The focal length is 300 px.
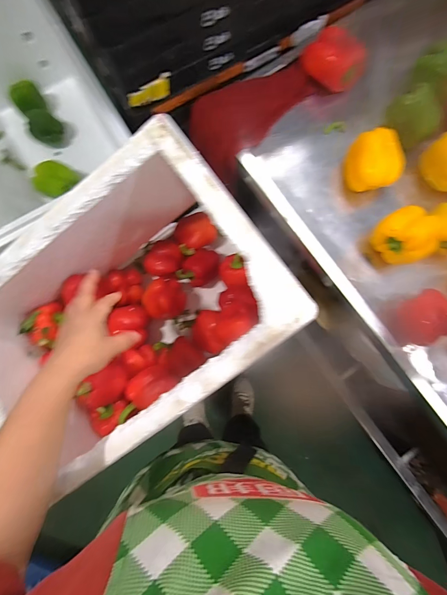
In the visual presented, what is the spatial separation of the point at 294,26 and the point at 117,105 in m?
0.396

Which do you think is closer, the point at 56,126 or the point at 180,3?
the point at 180,3

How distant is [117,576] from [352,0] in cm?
99.7

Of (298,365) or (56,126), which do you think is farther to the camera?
(298,365)

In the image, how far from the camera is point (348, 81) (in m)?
0.607

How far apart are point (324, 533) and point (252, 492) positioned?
0.077m

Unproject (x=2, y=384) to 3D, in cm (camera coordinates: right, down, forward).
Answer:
(-37.4, 14.8, 50.9)

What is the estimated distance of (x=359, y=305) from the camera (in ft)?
1.755

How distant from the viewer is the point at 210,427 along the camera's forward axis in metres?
1.214

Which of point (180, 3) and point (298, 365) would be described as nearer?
point (180, 3)

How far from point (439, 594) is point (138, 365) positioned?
1.748 feet

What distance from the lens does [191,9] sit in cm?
48.5

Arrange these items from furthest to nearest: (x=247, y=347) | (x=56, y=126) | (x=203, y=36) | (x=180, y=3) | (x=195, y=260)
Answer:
(x=56, y=126) → (x=195, y=260) → (x=203, y=36) → (x=180, y=3) → (x=247, y=347)

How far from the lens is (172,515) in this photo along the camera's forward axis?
24.5 cm

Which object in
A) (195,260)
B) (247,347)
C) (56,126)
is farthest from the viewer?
(56,126)

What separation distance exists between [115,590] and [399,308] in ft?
1.739

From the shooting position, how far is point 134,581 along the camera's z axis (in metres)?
0.194

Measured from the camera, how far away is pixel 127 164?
44.8 centimetres

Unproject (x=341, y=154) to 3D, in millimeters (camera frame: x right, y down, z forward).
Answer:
(237, -287, 602)

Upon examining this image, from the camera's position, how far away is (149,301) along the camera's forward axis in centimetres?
68.4

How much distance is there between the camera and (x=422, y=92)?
520 mm

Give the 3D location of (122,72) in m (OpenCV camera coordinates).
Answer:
(-0.171, -0.380, 0.508)

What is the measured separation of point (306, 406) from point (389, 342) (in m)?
0.879
